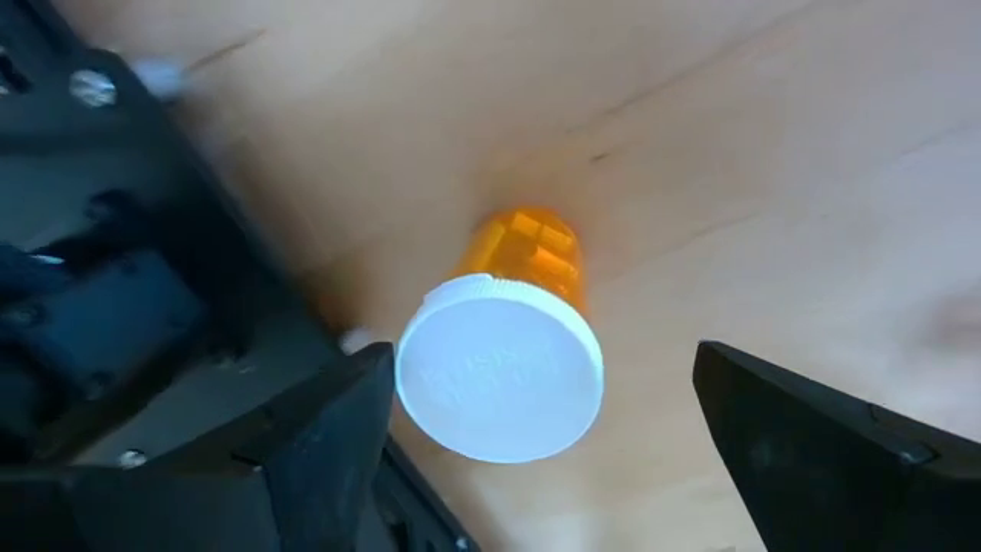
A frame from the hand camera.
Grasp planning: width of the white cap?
4.0 cm.
